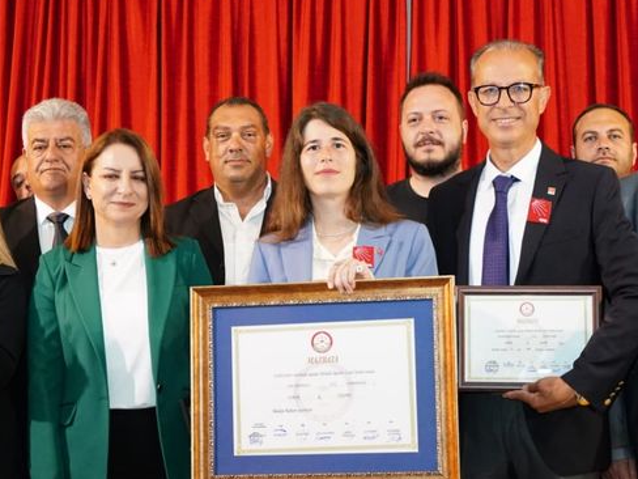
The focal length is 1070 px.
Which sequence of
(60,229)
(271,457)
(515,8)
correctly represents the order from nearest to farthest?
(271,457) → (60,229) → (515,8)

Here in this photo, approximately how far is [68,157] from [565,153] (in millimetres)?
2413

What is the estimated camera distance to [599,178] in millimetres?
2994

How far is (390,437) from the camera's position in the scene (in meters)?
2.66

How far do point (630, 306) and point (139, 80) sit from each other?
3380mm

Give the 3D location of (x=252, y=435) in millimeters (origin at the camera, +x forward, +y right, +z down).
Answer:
(2716, -168, 497)

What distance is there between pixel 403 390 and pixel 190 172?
3.01 m

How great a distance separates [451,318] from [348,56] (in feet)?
9.62

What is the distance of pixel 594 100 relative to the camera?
528 centimetres

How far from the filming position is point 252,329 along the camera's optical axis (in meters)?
2.77

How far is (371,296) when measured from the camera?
271 cm

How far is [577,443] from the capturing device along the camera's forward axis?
2.79m

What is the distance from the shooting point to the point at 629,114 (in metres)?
5.18

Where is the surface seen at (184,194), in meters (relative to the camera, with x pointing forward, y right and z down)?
(5.45, -0.68, -0.23)

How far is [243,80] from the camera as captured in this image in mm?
5470

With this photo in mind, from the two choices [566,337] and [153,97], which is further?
[153,97]

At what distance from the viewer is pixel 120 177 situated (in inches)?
125

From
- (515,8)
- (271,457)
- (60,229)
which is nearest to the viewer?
(271,457)

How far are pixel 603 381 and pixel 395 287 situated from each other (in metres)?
0.58

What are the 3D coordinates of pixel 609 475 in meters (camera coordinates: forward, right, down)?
(3.17, 0.86, 0.70)

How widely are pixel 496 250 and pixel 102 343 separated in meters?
1.14

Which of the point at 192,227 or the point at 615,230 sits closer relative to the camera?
the point at 615,230

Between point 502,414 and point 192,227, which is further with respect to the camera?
point 192,227
